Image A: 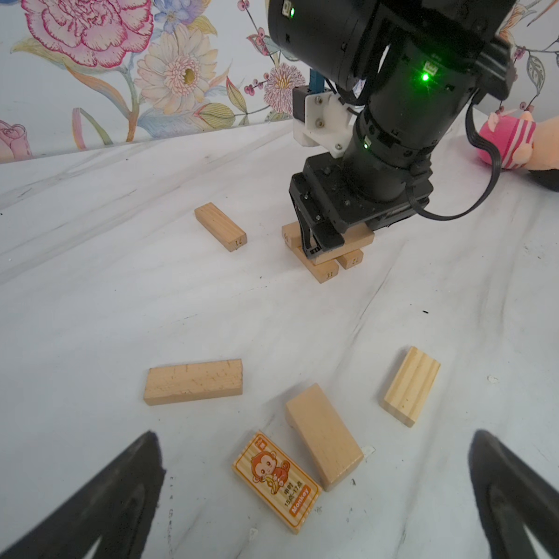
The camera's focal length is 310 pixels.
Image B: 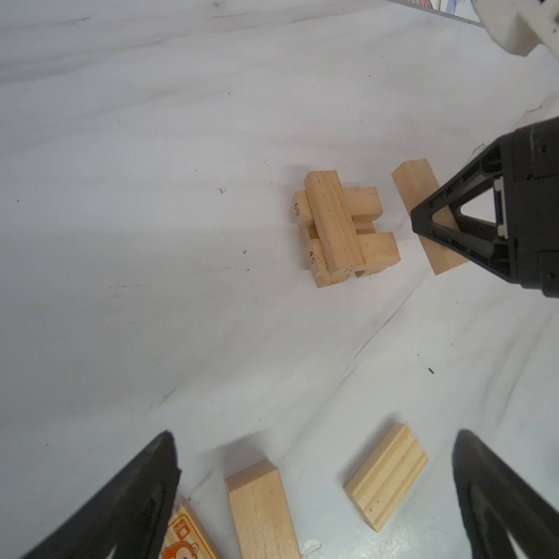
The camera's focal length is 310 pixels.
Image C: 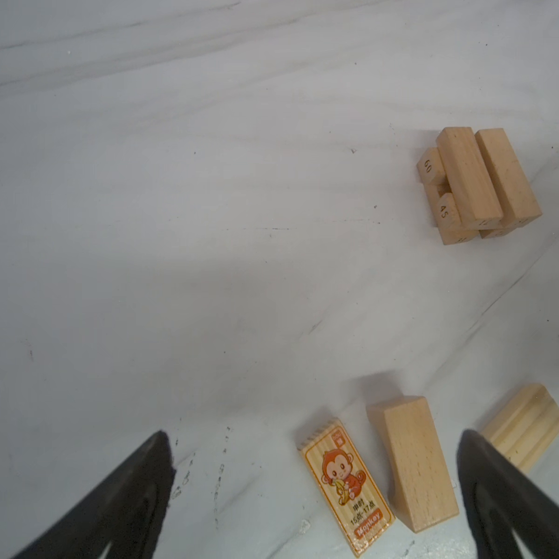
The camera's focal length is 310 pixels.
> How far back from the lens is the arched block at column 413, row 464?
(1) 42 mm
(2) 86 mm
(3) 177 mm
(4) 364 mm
3
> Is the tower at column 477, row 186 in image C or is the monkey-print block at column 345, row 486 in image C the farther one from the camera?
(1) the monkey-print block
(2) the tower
2
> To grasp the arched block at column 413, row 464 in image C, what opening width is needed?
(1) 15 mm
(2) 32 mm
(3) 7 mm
2
